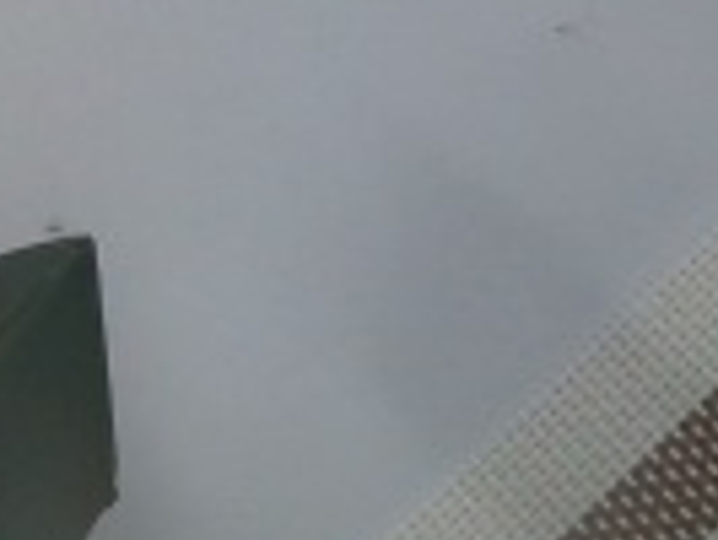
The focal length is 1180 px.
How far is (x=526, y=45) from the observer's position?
0.533 ft

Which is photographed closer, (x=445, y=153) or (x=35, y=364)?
(x=35, y=364)

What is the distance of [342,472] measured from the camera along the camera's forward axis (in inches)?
5.84

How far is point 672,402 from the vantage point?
0.463 ft

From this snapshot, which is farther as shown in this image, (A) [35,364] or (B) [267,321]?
(B) [267,321]

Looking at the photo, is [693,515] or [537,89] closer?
[693,515]

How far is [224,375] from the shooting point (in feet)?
0.51

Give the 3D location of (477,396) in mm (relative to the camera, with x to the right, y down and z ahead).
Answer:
(15, 16, 147)

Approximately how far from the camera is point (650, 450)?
0.14 m

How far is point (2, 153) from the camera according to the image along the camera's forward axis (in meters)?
0.18

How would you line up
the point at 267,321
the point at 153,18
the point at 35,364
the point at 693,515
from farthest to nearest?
the point at 153,18
the point at 267,321
the point at 693,515
the point at 35,364

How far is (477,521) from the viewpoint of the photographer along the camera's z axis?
0.14 m

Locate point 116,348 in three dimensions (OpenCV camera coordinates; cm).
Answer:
(-3.2, 1.0, 16.2)

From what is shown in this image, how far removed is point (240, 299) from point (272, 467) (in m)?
0.02

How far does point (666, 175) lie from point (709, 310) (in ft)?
0.06

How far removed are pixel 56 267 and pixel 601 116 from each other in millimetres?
87

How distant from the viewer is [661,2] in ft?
0.52

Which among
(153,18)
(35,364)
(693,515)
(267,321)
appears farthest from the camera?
(153,18)

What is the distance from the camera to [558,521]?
5.51 inches

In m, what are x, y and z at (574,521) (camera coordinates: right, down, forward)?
(0.026, 0.030, 0.140)

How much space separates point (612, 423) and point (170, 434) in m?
0.06

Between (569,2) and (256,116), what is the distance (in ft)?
0.15
